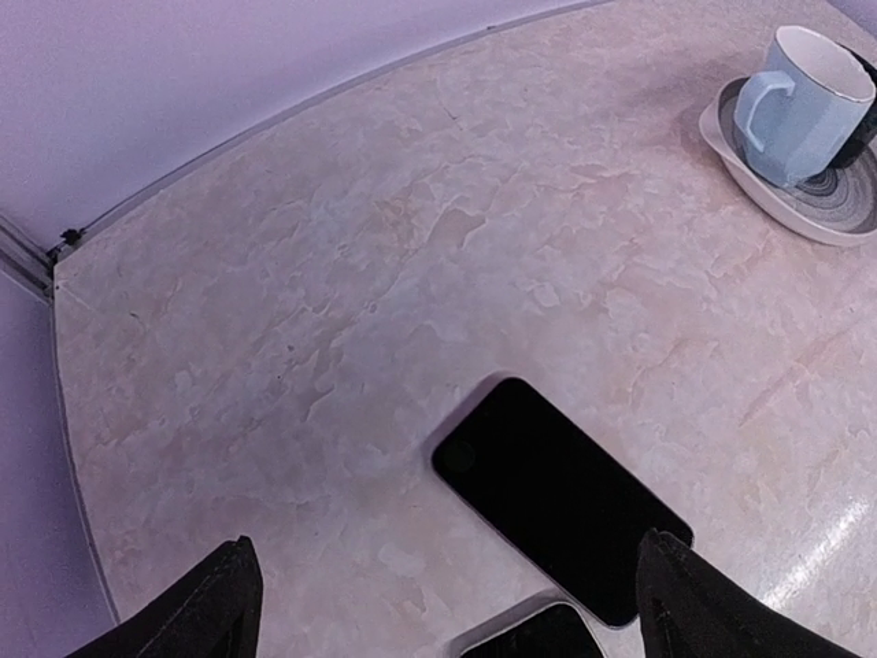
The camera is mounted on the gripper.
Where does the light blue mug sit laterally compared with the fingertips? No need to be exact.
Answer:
Just about 23 cm to the right.
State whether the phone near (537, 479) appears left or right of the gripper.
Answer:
I'd say right.
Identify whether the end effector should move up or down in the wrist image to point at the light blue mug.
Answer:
Direction: up.
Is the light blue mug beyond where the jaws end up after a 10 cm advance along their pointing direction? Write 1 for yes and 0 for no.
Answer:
1
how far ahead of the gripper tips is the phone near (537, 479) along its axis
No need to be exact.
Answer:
12 cm along the approach axis.
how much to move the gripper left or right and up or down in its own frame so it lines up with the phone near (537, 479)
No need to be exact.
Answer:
It's 5 cm to the right and 9 cm down in the gripper's frame.
